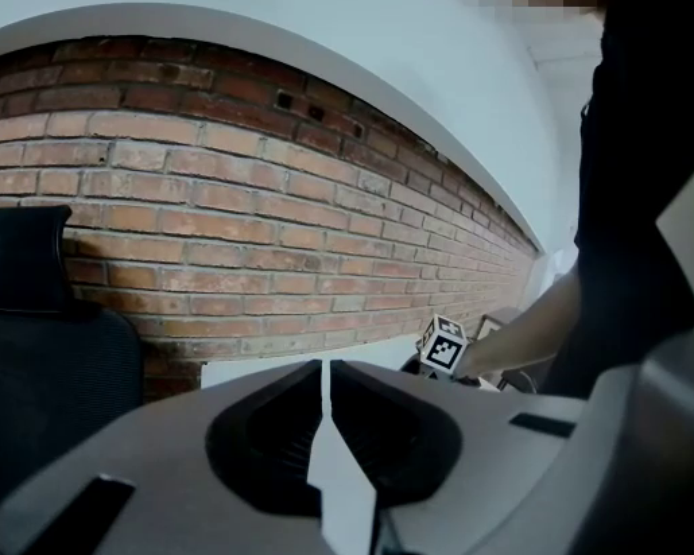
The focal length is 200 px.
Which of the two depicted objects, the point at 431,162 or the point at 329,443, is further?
the point at 431,162

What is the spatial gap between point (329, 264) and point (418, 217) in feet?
1.180

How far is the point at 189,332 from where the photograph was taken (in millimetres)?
378

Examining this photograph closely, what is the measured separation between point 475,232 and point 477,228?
31 millimetres

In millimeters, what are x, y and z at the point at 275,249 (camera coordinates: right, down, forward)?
(-161, -62, 437)

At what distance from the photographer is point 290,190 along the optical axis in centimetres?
41.0

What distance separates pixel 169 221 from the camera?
29.3cm

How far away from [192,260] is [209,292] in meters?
0.081

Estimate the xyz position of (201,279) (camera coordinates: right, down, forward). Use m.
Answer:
(-0.304, 0.008, 0.363)

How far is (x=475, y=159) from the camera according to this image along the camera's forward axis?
0.536m

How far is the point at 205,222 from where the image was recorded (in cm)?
33.4

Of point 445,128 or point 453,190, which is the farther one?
point 453,190

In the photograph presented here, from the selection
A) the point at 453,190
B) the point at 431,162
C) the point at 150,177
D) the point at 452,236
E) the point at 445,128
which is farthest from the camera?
the point at 452,236

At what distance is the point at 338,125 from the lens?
415mm

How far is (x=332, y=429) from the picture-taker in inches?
14.53

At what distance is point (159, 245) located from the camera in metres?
0.295

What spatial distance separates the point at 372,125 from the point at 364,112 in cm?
4.2

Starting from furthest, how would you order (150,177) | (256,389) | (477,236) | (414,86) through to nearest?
(477,236) → (414,86) → (150,177) → (256,389)

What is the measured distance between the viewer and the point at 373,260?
613 mm

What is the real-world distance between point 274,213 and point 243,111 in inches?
8.93

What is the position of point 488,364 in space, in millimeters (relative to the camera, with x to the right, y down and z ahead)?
(267, 163, 339)

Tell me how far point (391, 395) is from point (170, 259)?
0.446m

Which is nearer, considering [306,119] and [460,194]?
[306,119]
